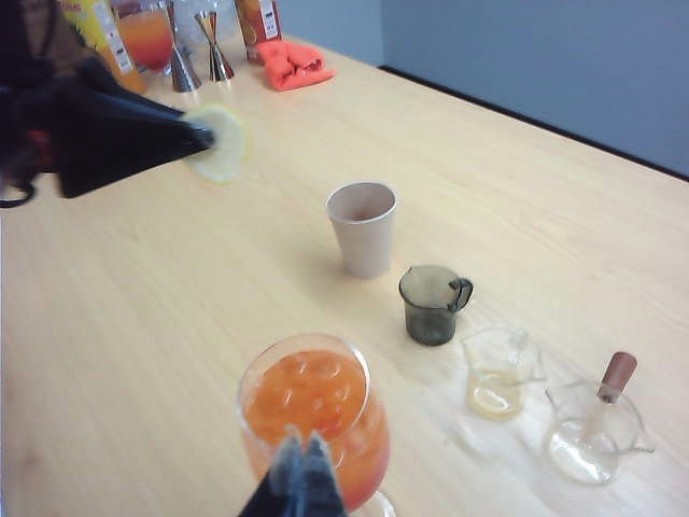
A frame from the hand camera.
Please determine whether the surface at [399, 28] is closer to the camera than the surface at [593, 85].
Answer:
No.
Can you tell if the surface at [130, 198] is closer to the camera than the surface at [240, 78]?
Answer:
Yes.
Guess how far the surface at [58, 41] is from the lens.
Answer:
96.4 centimetres.
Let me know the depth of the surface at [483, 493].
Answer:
38.2 centimetres.
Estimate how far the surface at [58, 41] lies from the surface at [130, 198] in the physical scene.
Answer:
46.8 centimetres.
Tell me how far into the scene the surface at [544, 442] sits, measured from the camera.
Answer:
40.6 centimetres.
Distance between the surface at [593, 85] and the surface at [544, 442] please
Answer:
172.2 centimetres.
